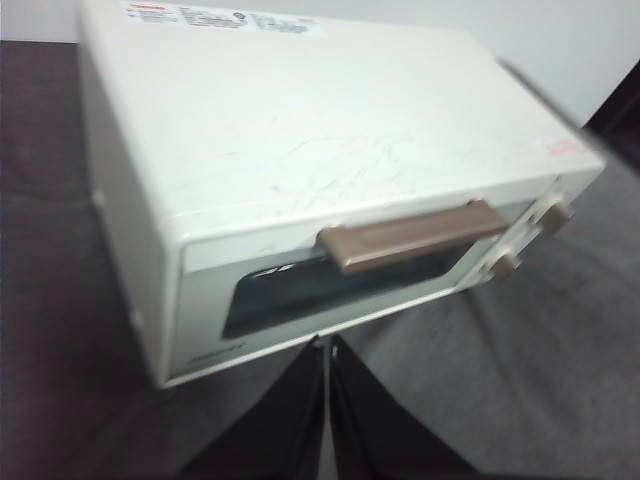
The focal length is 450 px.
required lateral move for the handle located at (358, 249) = right
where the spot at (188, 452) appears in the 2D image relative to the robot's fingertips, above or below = below
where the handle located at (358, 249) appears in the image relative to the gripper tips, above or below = above
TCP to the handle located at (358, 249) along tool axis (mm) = 115
